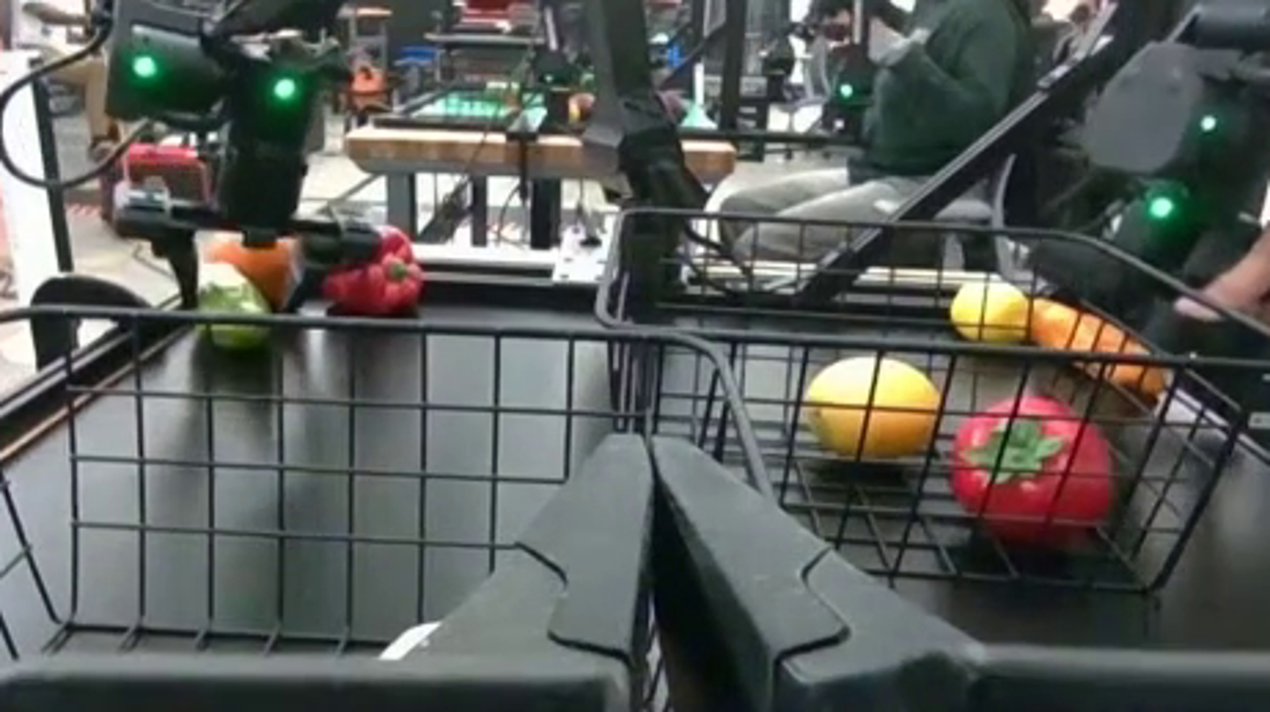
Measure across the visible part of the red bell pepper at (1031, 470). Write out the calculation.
Physical size ≈ 7.0 cm
Edge pixels: (955, 470), (1111, 470)
Apparent size = 1111 - 955 = 156 px
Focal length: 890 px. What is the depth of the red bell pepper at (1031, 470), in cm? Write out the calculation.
Depth = focal length × physical size / apparent size = 890 × 7.0 / 156 = 39.9 cm
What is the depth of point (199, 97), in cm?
56.3
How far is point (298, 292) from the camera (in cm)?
69.3
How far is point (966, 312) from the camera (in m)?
0.679
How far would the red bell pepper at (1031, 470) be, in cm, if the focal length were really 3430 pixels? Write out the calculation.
Depth = focal length × physical size / apparent size = 3430 × 7.0 / 156 = 153.9 cm
